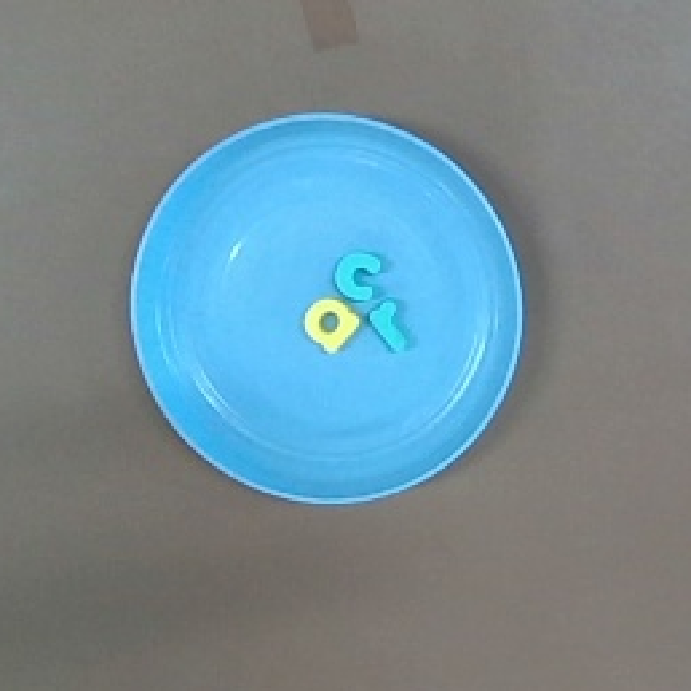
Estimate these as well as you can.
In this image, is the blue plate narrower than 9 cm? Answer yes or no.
no
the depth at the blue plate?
55.5 cm
